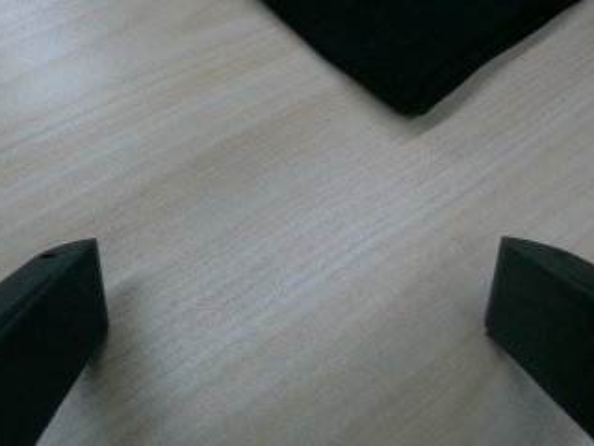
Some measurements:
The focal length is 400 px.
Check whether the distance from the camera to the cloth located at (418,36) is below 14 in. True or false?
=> true
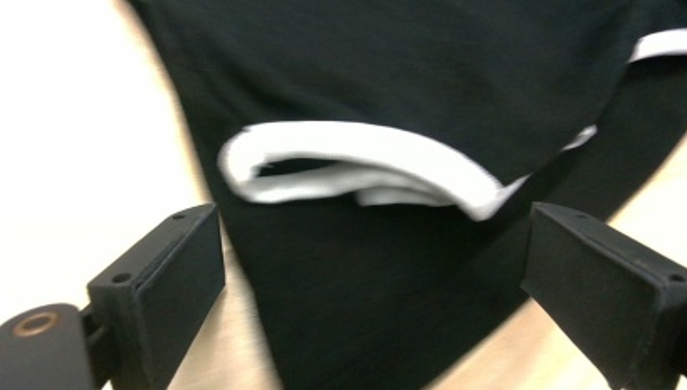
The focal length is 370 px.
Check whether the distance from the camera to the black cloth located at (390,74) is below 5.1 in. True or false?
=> false
